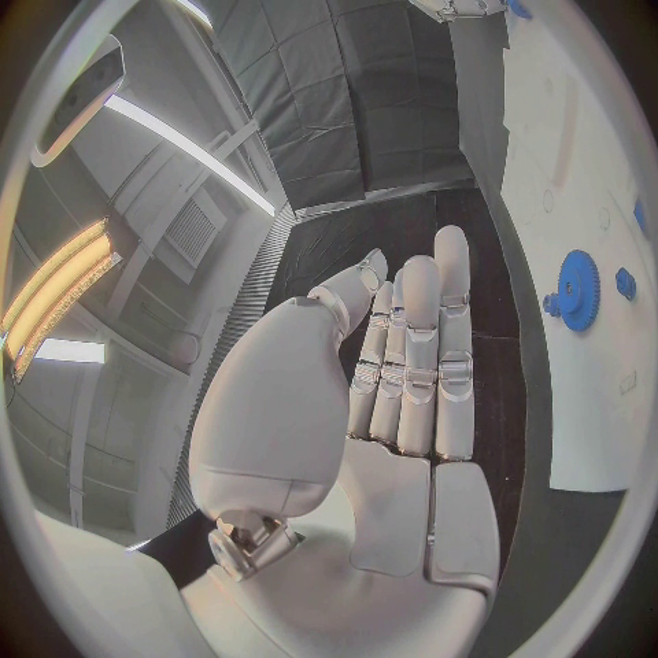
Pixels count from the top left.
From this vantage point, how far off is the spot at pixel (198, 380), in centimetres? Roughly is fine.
146 cm.
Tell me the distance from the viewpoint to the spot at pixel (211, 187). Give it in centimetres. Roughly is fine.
157 cm.
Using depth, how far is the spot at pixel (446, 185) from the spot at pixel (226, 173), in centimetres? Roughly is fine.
170 cm.
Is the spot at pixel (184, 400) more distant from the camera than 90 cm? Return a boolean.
True
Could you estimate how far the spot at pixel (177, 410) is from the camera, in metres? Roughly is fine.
1.31 m.
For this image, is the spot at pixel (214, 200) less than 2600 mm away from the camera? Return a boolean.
True
